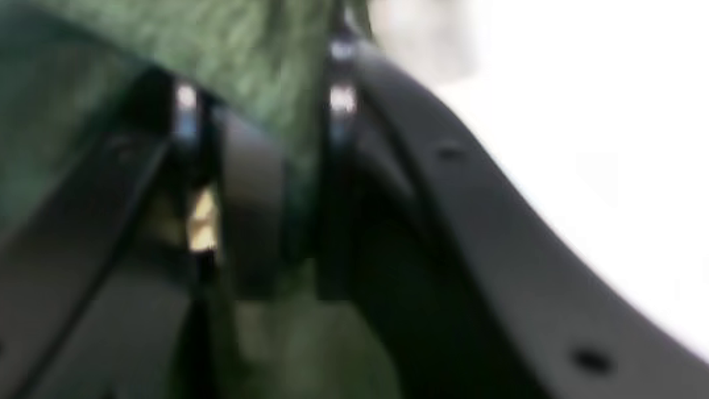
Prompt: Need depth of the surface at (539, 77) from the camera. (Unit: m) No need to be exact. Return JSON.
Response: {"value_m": 0.23}

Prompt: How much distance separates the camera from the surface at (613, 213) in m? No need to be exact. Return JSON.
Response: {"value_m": 0.24}

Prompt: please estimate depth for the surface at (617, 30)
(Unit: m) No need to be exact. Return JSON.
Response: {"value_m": 0.23}

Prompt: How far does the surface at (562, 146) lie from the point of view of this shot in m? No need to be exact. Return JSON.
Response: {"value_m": 0.23}

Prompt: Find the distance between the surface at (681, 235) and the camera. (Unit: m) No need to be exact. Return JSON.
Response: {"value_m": 0.24}

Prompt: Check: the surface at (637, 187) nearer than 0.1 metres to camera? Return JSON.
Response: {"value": false}

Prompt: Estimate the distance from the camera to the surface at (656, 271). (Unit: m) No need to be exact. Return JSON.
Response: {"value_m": 0.24}

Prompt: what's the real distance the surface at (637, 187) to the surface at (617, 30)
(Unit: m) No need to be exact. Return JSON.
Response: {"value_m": 0.05}

